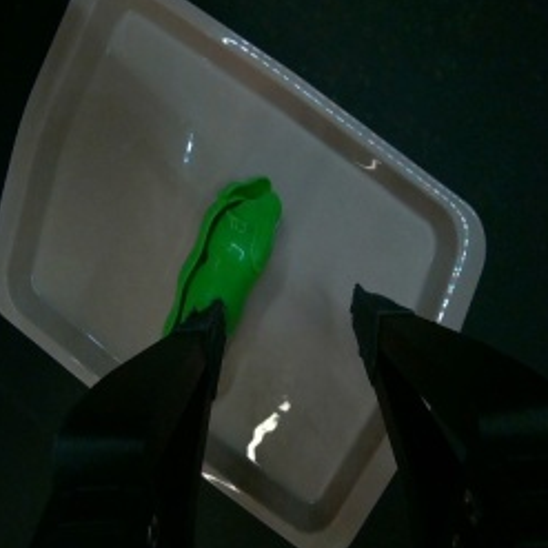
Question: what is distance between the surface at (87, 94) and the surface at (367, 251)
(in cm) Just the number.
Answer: 16.0

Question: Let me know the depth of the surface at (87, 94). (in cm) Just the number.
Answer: 18.5

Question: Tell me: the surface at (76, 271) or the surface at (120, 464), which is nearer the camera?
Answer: surface at (120, 464)

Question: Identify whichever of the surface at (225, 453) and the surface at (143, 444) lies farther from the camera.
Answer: surface at (225, 453)

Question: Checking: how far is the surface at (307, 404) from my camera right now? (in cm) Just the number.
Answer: 17.9

